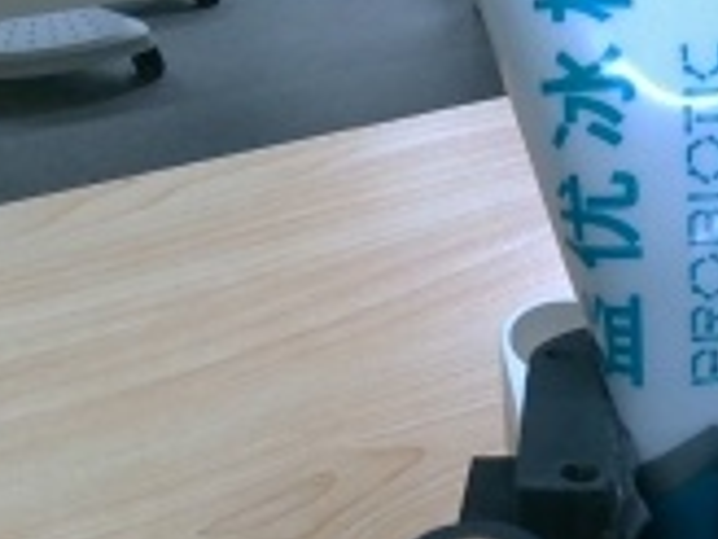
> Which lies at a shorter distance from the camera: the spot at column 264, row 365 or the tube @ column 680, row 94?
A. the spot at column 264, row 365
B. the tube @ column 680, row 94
B
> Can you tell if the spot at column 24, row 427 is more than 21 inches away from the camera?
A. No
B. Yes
A
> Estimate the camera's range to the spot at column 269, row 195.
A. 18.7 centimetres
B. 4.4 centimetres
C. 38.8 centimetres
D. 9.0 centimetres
C
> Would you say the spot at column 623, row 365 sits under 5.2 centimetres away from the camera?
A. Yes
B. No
B
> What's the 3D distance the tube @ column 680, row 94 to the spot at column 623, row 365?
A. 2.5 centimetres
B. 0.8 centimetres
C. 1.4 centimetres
A
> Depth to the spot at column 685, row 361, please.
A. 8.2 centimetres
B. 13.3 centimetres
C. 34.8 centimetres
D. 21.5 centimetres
A
